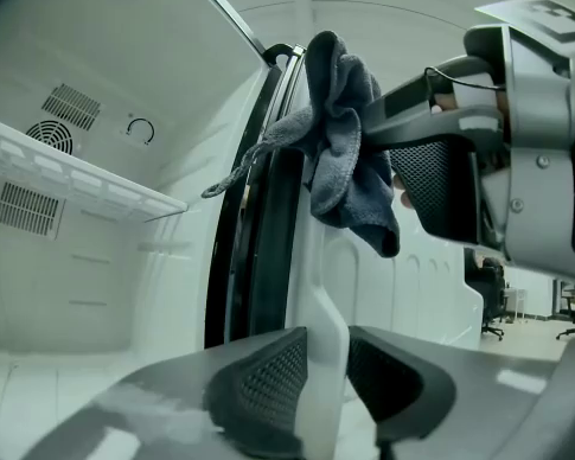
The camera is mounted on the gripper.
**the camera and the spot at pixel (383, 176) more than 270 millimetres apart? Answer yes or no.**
no

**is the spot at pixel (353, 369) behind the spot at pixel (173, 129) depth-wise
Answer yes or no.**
no

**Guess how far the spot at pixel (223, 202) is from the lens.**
approximately 151 millimetres

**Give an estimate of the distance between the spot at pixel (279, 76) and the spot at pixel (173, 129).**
approximately 207 millimetres

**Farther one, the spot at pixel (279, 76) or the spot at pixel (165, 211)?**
the spot at pixel (279, 76)

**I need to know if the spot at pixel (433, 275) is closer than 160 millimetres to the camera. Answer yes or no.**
no

